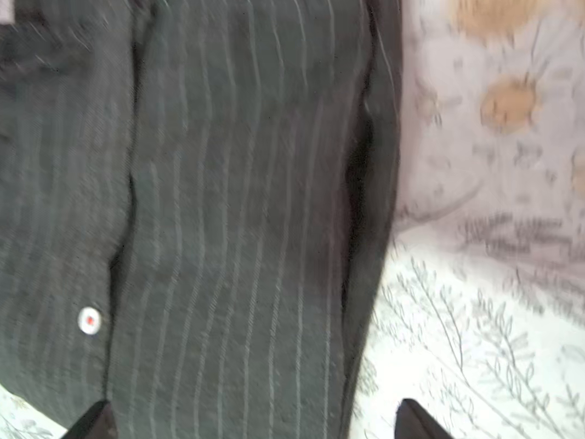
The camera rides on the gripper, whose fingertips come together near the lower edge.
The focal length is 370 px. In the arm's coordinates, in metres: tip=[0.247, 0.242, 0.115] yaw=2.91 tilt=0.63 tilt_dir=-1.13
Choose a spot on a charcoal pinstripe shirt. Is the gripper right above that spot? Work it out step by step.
Charcoal pinstripe shirt: at (189, 76)
Spot straight below the gripper: (310, 348)
Error right in the picture ~ -0.054 m
Error up in the picture ~ 0.108 m
Picture right, in the arm's axes = (cos(yaw), sin(yaw)) = (cos(2.91), sin(2.91)) = (-0.973, 0.230)
Picture up, in the arm's axes = (-sin(yaw), cos(yaw)) = (-0.230, -0.973)
Move = error right * picture right + error up * picture up = -0.054 * (-0.973, 0.230) + 0.108 * (-0.230, -0.973) = (0.028, -0.118) m
New position = tip + move = (0.247, 0.242) + (0.028, -0.118) = (0.275, 0.124) m
Length of the move = sqrt(0.028**2 + (-0.118)**2) = 0.121 m
Lined up (within 0.02 m)? 0.121 >= 0.02, so no
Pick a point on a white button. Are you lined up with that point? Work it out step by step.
White button: at (91, 315)
Spot straight below the gripper: (310, 348)
Error right in the picture ~ -0.107 m
Error up in the picture ~ 0.005 m
Picture right, in the arm's axes = (cos(yaw), sin(yaw)) = (cos(2.91), sin(2.91)) = (-0.973, 0.230)
Picture up, in the arm's axes = (-sin(yaw), cos(yaw)) = (-0.230, -0.973)
Move = error right * picture right + error up * picture up = -0.107 * (-0.973, 0.230) + 0.005 * (-0.230, -0.973) = (0.103, -0.029) m
New position = tip + move = (0.247, 0.242) + (0.103, -0.029) = (0.350, 0.213) m
Length of the move = sqrt(0.103**2 + (-0.029)**2) = 0.107 m
Lined up (within 0.02 m)? 0.107 >= 0.02, so no
